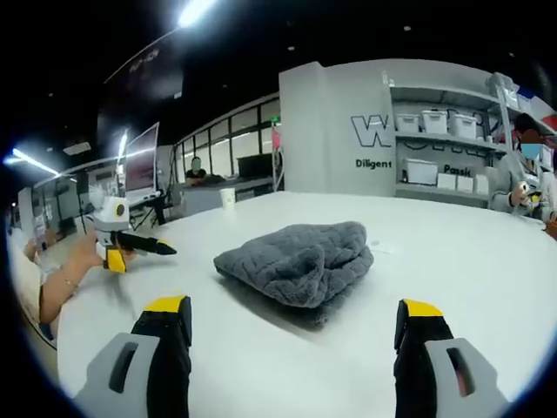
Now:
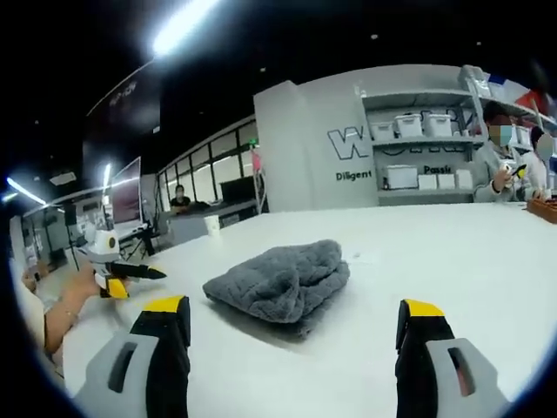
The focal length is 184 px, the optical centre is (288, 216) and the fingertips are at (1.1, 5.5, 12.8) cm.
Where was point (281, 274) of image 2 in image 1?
[304, 253]
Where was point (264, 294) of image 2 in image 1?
[284, 273]
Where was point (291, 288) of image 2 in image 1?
[315, 269]
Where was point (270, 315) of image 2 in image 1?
[288, 298]
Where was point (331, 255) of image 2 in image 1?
[355, 238]
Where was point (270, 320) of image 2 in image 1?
[287, 303]
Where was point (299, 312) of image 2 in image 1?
[322, 296]
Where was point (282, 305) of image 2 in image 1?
[304, 287]
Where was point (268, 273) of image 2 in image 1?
[287, 250]
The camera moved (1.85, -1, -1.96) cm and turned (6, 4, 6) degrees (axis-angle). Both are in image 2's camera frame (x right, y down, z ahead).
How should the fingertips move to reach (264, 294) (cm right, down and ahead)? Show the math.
Match in image 1: (284, 273)
Lens distortion: too large to triangulate
Depth ≈ 20.0 cm
Right of the camera ≈ -2.8 cm
Down from the camera ≈ 9.1 cm
Offset = (right, down, depth) - fingertips = (-2.8, 9.1, 20.0) - (1.1, 5.5, 12.8) = (-3.9, 3.6, 7.2) cm
Is that point where the fingertips would close? no
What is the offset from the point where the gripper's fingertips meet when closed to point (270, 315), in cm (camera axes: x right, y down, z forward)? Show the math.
Match in image 1: (288, 298)
Lens distortion: too large to triangulate
Depth ≈ 18.5 cm
Right of the camera ≈ -2.0 cm
Down from the camera ≈ 11.1 cm
Offset = (right, down, depth) - fingertips = (-2.0, 11.1, 18.5) - (1.1, 5.5, 12.8) = (-3.1, 5.6, 5.7) cm
Is that point where the fingertips would close? no
